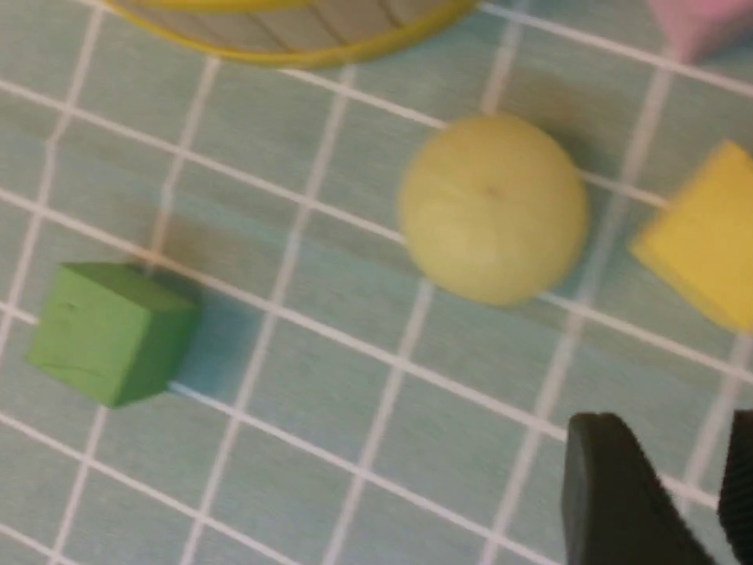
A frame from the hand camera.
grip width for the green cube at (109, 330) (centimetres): 4.9
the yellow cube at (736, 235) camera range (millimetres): 189
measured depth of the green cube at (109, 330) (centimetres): 22.8
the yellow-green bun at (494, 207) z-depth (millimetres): 200
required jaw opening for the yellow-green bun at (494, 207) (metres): 0.058
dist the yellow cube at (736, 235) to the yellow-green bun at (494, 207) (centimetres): 6.4
